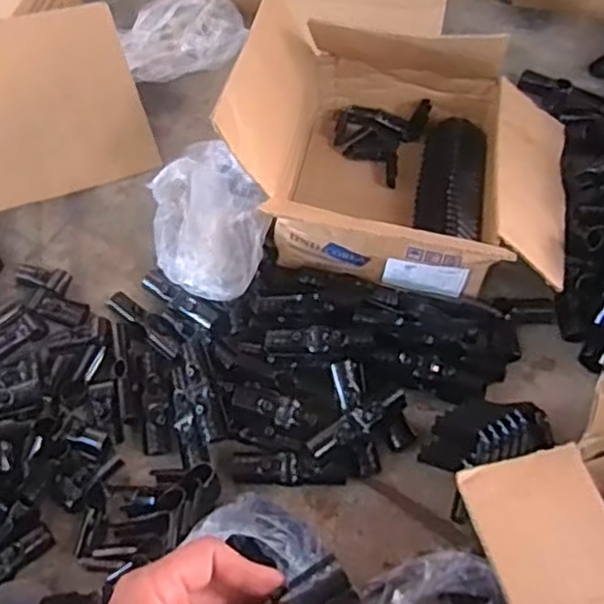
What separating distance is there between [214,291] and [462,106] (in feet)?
1.622

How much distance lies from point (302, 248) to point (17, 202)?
455mm

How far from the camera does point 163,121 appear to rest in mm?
1112

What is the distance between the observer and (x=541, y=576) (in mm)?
659

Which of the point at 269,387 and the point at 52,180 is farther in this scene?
the point at 52,180

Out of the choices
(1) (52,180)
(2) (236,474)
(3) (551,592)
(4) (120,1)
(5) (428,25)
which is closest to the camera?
(3) (551,592)

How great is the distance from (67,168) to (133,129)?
0.122 meters

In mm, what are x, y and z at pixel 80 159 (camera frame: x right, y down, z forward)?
(-348, -224, 1052)

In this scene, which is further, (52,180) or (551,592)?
(52,180)

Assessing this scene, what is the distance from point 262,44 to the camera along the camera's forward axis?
34.24 inches

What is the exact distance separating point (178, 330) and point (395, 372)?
282mm

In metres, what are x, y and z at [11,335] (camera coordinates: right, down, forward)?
(-0.385, 0.043, 0.908)

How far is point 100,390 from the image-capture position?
863mm

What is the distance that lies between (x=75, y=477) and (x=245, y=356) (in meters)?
0.242

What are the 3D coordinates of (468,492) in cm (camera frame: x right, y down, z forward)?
(15.3, 17.4, 69.1)

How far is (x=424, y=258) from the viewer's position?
0.853m

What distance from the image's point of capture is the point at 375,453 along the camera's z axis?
854 millimetres

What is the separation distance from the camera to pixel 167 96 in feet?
3.738

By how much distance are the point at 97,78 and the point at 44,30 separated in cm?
11.4

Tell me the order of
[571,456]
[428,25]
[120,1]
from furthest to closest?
[120,1]
[428,25]
[571,456]

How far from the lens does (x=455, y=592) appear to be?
2.537ft

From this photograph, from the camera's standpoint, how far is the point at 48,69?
1059 millimetres

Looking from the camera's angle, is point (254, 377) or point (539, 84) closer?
point (254, 377)
